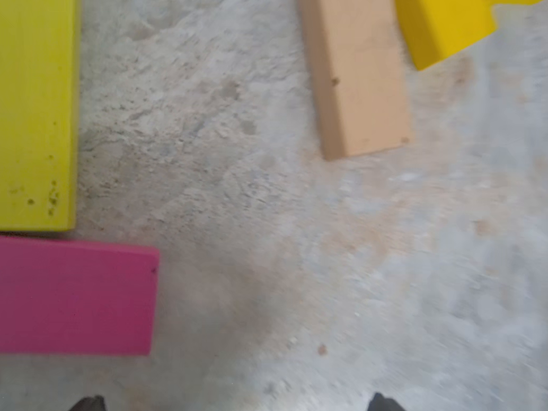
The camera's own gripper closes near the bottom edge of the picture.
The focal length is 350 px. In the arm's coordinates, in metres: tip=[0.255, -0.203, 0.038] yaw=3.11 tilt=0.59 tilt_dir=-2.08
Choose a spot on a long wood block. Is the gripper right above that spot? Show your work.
Long wood block: pixel (350, 18)
Going straight down, the gripper lands at: (220, 378)
Error right in the image ≈ 0.040 m
Error up in the image ≈ 0.109 m
Image right, in the arm's axes = (cos(yaw), sin(yaw)) = (cos(3.11), sin(3.11)) = (-1.000, 0.032)
Image up, in the arm's axes = (-sin(yaw), cos(yaw)) = (-0.032, -1.000)
Move = error right × image right + error up × image up = 0.040 × (-1.000, 0.032) + 0.109 × (-0.032, -1.000) = (-0.043, -0.108) m
Goal = tip + move = (0.255, -0.203) + (-0.043, -0.108) = (0.212, -0.311) m
Length of the move = √((-0.043)² + (-0.108)²) = 0.116 m
Lined up (within 0.02 m)? 0.116 ≥ 0.02, so no
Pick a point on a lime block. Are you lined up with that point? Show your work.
Lime block: pixel (15, 52)
Going straight down, the gripper lands at: (220, 378)
Error right in the image ≈ -0.057 m
Error up in the image ≈ 0.088 m
Image right, in the arm's axes = (cos(yaw), sin(yaw)) = (cos(3.11), sin(3.11)) = (-1.000, 0.032)
Image up, in the arm's axes = (-sin(yaw), cos(yaw)) = (-0.032, -1.000)
Move = error right × image right + error up × image up = -0.057 × (-1.000, 0.032) + 0.088 × (-0.032, -1.000) = (0.054, -0.090) m
Goal = tip + move = (0.255, -0.203) + (0.054, -0.090) = (0.309, -0.293) m
Length of the move = √(0.054² + (-0.090)²) = 0.105 m
Lined up (within 0.02 m)? 0.105 ≥ 0.02, so no
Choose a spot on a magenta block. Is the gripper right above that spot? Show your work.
Magenta block: pixel (29, 293)
Going straight down, the gripper lands at: (220, 378)
Error right in the image ≈ -0.053 m
Error up in the image ≈ 0.030 m
Image right, in the arm's axes = (cos(yaw), sin(yaw)) = (cos(3.11), sin(3.11)) = (-1.000, 0.032)
Image up, in the arm's axes = (-sin(yaw), cos(yaw)) = (-0.032, -1.000)
Move = error right × image right + error up × image up = -0.053 × (-1.000, 0.032) + 0.030 × (-0.032, -1.000) = (0.052, -0.032) m
Goal = tip + move = (0.255, -0.203) + (0.052, -0.032) = (0.307, -0.235) m
Length of the move = √(0.052² + (-0.032)²) = 0.061 m
Lined up (within 0.02 m)? 0.061 ≥ 0.02, so no
